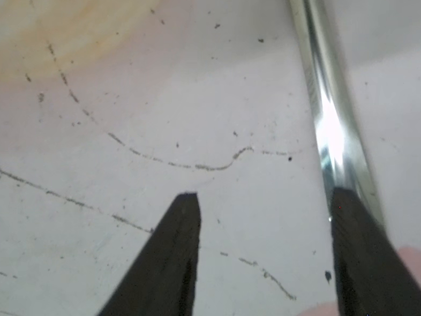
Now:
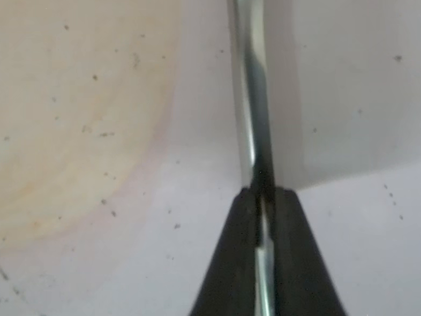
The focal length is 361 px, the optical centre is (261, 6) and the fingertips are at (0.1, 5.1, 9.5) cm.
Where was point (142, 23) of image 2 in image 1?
out of view
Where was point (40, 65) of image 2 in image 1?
out of view
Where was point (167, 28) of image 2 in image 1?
out of view
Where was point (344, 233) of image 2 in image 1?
[362, 10]
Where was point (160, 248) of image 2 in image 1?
[205, 50]
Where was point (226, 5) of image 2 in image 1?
out of view
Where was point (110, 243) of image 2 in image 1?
[162, 51]
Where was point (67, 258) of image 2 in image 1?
[127, 73]
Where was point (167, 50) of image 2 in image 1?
out of view
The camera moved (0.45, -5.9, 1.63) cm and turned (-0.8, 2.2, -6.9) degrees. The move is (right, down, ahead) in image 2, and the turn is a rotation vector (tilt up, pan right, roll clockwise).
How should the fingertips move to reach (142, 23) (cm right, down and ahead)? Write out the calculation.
In image 1: out of view, so can't triangulate
Depth by eye ≈ 9.4 cm
Right of the camera = (x − centre x) × depth / focal length = (142 − 261) × 9.4 / 361 = -3.1 cm
Down from the camera = (y − centre y) × depth / focal length = (23 − 6) × 9.4 / 361 = 0.4 cm
Offset = (right, down, depth) − fingertips = (-3.1, 0.4, 9.4) − (0.1, 5.1, 9.5) = (-3.2, -4.7, -0.1) cm
Between the fingers? no
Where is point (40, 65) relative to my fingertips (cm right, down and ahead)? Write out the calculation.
In image 1: out of view, so can't triangulate
Depth by eye ≈ 9.8 cm
Right of the camera = (x − centre x) × depth / focal length = (40 − 261) × 9.8 / 361 = -6.0 cm
Down from the camera = (y − centre y) × depth / focal length = (65 − 6) × 9.8 / 361 = 1.6 cm
Offset = (right, down, depth) − fingertips = (-6.0, 1.6, 9.8) − (0.1, 5.1, 9.5) = (-6.1, -3.5, 0.3) cm
Between the fingers? no
